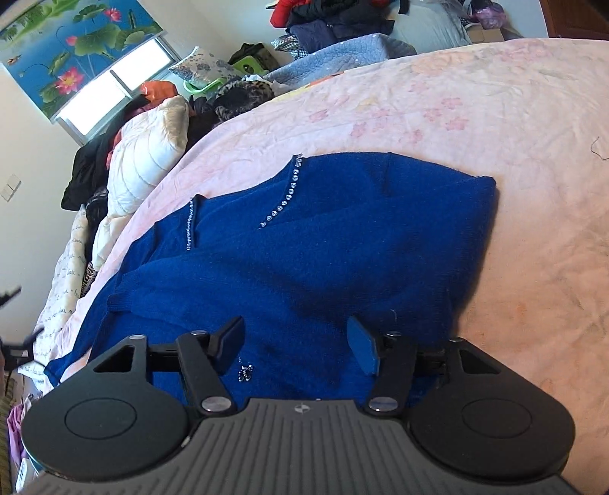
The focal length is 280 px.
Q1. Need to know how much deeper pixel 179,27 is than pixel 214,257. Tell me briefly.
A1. By about 56.4 in.

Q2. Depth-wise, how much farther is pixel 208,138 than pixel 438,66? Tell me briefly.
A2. 9.5 in, approximately.

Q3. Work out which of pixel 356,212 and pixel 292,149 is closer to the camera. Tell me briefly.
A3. Pixel 356,212.

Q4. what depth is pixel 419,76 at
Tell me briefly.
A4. Estimated at 11.0 in.

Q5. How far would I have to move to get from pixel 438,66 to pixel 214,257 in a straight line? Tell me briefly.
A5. Roughly 14.1 in in a straight line.

